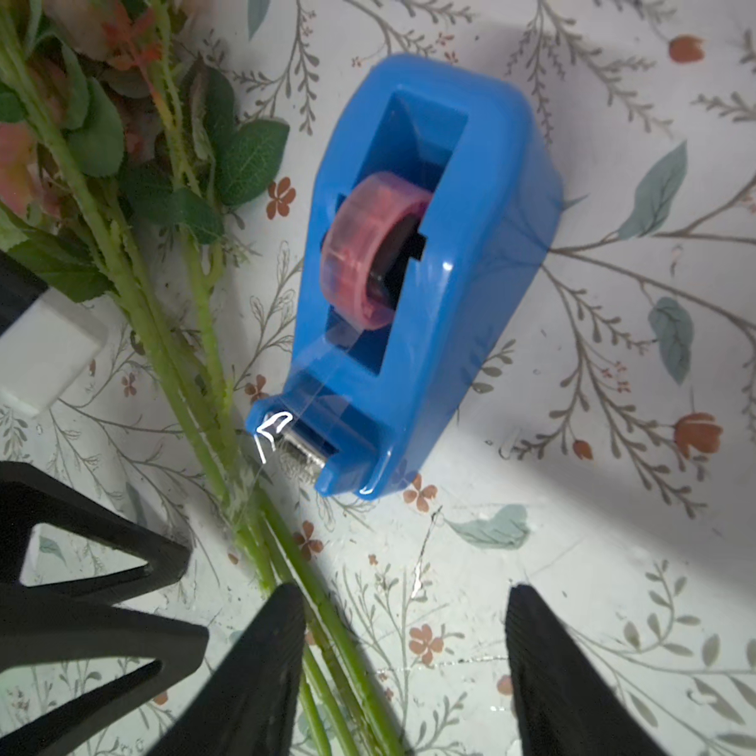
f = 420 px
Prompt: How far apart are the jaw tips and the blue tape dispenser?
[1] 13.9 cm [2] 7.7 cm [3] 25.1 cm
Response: 2

